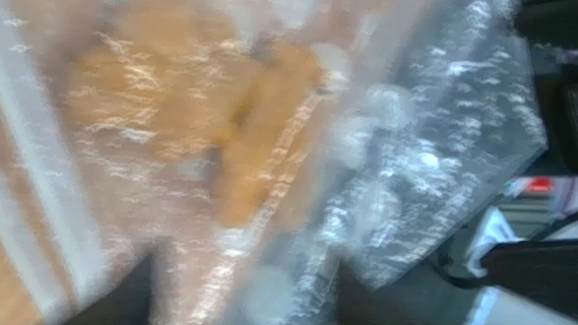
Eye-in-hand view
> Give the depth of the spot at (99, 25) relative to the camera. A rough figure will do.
263mm.
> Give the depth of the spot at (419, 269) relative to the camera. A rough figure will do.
395mm.
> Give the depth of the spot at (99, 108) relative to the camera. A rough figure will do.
259mm.
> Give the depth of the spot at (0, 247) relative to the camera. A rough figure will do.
244mm.
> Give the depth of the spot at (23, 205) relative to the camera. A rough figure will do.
249mm.
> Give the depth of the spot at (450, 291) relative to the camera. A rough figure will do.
413mm.
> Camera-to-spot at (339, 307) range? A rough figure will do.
109mm.
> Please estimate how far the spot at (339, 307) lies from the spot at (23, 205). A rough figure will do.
179mm.
